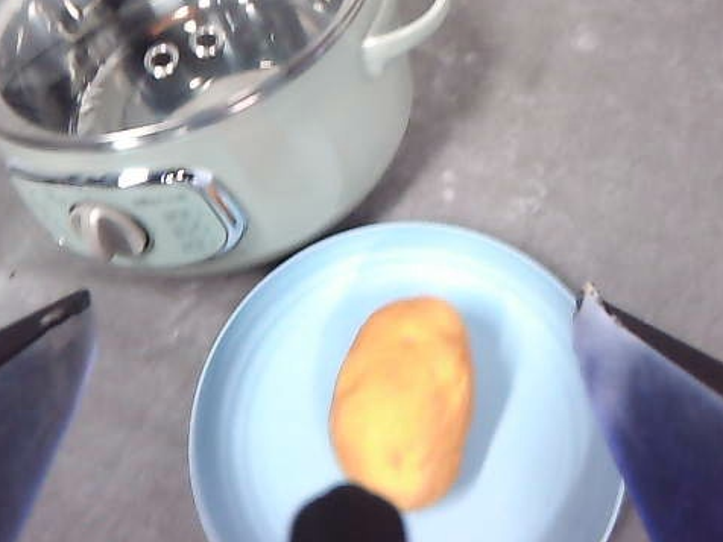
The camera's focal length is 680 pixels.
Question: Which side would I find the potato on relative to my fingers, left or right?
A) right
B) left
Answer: A

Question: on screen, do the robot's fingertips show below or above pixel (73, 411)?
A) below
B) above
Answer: B

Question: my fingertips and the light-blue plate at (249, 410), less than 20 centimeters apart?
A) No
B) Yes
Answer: A

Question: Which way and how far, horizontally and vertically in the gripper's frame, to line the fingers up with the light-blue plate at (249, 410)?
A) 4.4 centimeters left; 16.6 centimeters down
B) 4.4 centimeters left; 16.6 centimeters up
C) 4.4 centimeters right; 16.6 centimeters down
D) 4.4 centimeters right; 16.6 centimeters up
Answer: A

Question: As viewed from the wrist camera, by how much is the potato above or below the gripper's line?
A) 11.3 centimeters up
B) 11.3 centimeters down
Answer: B

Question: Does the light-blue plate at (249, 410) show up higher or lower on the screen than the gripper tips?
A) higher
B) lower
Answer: B

